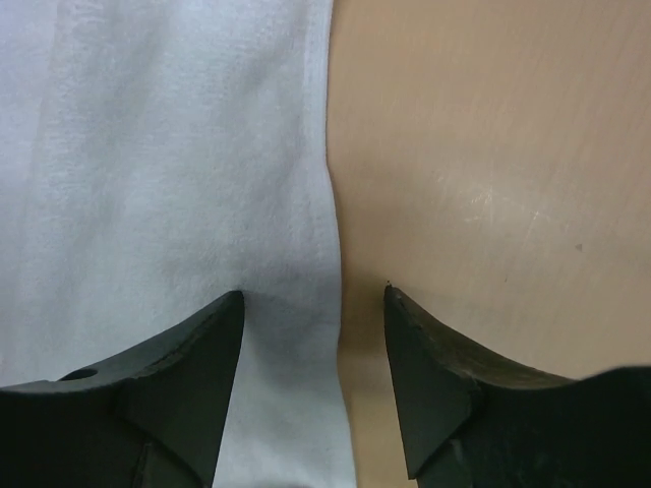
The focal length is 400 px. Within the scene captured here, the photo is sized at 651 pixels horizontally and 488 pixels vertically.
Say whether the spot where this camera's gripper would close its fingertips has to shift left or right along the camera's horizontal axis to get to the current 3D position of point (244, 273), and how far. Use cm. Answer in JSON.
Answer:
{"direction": "left", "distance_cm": 2.6}

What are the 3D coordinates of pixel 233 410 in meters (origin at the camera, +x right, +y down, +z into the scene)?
(-0.038, 0.067, 0.163)

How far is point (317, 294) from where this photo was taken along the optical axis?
0.495 ft

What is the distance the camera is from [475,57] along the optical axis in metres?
0.136

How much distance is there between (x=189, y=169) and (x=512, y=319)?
13.3 centimetres

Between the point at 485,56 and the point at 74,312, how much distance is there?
0.596 feet

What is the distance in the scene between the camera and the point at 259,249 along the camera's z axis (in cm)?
15.2

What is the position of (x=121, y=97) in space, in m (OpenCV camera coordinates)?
(-0.074, -0.054, 0.143)

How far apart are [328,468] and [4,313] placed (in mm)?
147

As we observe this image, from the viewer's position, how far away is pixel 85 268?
156 mm

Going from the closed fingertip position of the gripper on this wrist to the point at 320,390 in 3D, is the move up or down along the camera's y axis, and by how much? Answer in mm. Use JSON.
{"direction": "down", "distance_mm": 38}

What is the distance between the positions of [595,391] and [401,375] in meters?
0.083

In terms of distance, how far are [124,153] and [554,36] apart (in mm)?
156

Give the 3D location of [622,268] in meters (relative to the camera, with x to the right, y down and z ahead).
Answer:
(0.109, 0.008, 0.147)

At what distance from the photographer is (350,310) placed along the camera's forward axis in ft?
0.508

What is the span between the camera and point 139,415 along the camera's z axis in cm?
6.7

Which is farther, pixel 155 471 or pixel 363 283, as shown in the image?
pixel 363 283

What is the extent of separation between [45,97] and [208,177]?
0.066 metres

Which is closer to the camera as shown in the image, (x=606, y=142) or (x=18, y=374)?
(x=606, y=142)

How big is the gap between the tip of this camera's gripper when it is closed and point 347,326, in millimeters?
19

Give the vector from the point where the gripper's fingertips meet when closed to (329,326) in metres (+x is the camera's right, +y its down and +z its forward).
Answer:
(0.006, 0.011, 0.004)

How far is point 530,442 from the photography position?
4.9cm

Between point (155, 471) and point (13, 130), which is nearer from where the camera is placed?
point (155, 471)

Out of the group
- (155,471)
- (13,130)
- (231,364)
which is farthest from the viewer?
(13,130)

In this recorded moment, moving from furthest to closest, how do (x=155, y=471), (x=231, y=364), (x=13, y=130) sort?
(x=13, y=130) → (x=231, y=364) → (x=155, y=471)

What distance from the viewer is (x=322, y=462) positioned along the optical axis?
16.6 cm

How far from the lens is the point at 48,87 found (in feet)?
0.471
